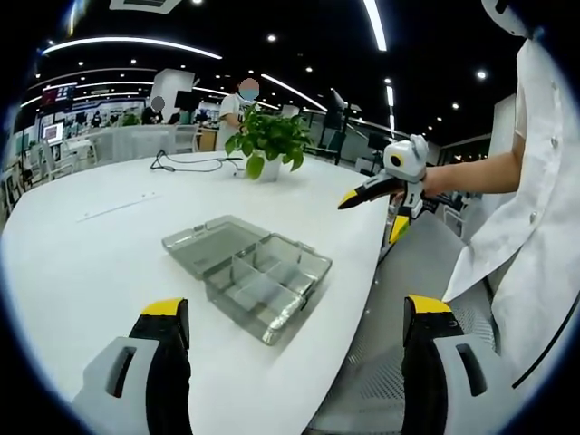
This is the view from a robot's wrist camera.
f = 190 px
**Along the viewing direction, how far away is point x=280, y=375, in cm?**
The z-distance from the camera to point x=280, y=375 is 15.1 centimeters.

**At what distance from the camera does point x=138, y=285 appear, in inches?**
Point x=138, y=285 sits 7.6 inches from the camera.

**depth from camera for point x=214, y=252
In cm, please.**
Point x=214, y=252 appears at a camera distance of 27.8 centimeters.

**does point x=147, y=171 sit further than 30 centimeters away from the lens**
yes

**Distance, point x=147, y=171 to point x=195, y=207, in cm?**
Going straight from point x=147, y=171 to point x=195, y=207 covers 42.7 centimeters.

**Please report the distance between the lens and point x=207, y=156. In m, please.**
The estimated depth of point x=207, y=156 from the camera is 1.044 meters.

